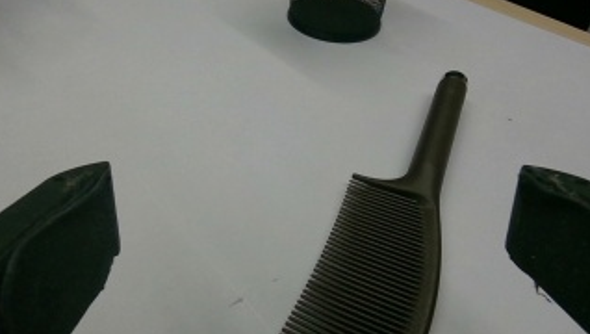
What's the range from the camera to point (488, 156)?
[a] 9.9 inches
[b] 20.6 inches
[a] 9.9 inches

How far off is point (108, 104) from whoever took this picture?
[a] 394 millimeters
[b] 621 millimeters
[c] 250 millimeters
[c] 250 millimeters

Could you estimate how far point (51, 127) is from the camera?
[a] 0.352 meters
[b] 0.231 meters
[b] 0.231 meters

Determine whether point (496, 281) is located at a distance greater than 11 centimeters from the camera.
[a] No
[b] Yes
[b] Yes

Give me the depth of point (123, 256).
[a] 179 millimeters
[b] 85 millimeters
[a] 179 millimeters

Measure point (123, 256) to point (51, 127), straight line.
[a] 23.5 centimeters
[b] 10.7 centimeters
[b] 10.7 centimeters

